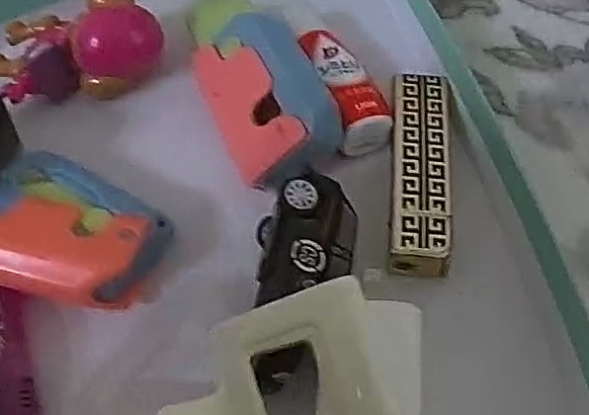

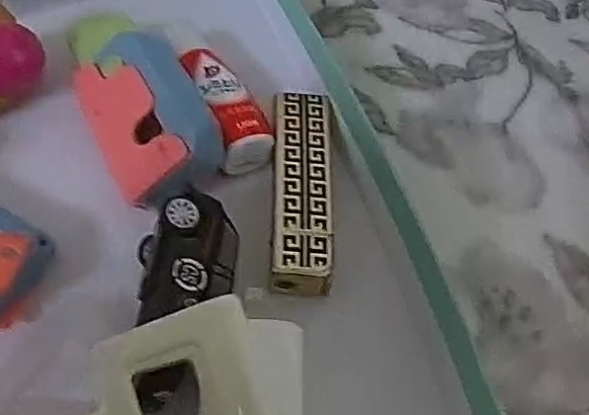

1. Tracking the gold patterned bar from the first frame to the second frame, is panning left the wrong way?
no
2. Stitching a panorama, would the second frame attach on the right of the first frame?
yes
